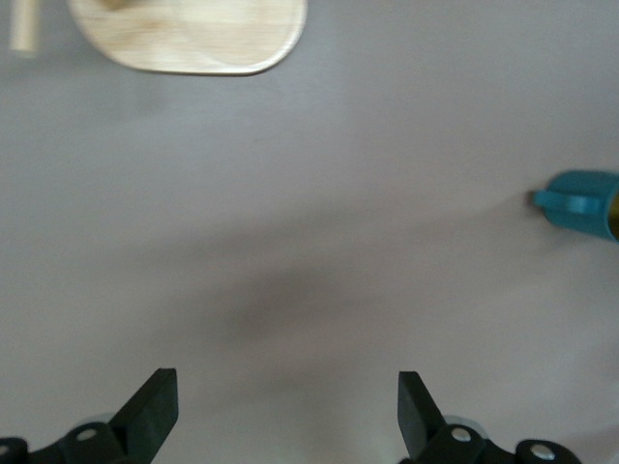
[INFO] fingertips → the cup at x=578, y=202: 39.5 cm
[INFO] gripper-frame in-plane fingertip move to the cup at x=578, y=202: right by 29.8 cm, up by 7.7 cm
